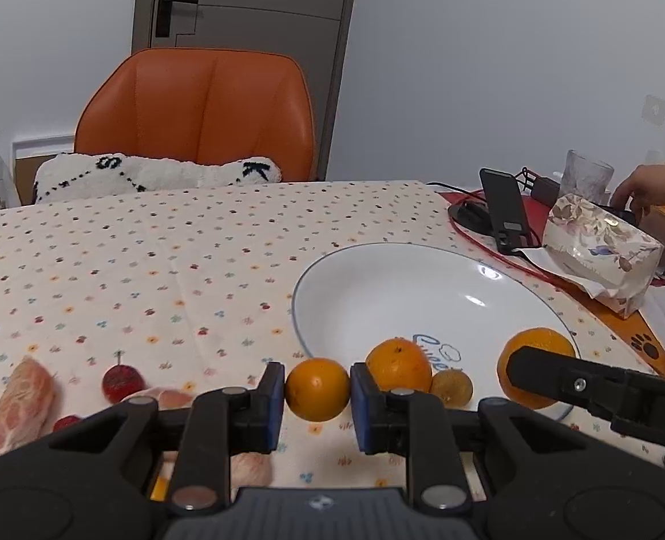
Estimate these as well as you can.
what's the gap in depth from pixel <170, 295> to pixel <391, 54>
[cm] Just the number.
109.8

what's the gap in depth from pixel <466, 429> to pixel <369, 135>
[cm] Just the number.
151.8

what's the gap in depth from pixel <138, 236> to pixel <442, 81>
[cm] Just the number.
83.0

